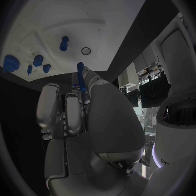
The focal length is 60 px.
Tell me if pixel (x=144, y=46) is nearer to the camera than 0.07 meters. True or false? False
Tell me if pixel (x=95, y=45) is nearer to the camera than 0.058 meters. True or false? False
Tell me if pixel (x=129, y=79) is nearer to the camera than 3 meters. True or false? True
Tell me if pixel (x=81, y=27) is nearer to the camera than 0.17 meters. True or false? True
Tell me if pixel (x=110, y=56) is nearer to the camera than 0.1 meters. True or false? False
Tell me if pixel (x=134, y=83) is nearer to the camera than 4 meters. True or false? True
